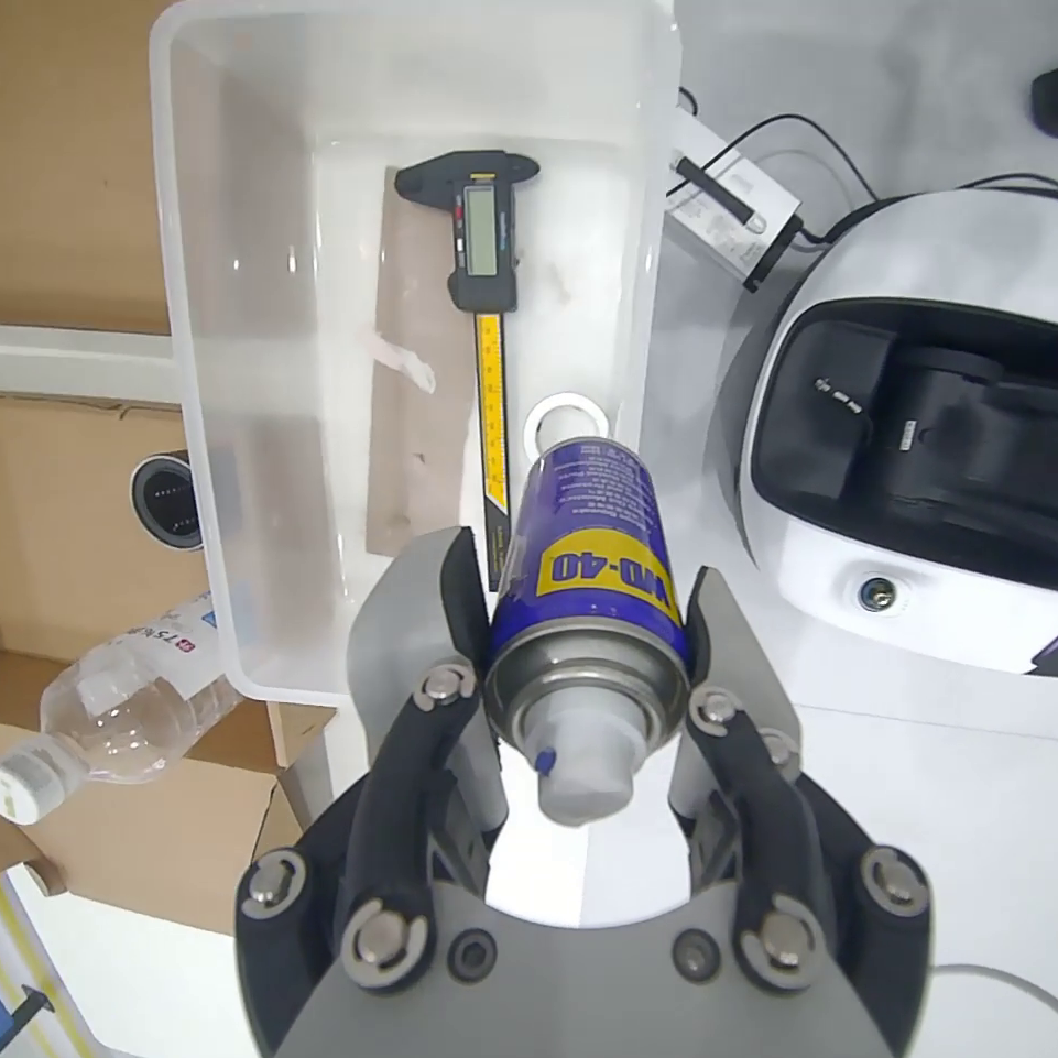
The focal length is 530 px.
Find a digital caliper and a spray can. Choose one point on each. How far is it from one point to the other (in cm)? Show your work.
Digital caliper: at (481, 235), depth ≈ 26.1 cm
Spray can: at (584, 493), depth ≈ 14.3 cm
Difference across the image ≈ 16.2 cm
Depth difference = 26.1 − 14.3 = 11.8 cm
Distance = √(difference across the image² + depth difference²) = √(16.2² + 11.8²) = 20.0 cm
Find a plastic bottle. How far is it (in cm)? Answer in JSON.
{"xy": [101, 726], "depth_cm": 21.5}
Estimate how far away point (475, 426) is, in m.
0.31
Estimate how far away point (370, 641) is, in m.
0.11
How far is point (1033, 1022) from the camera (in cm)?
145.9
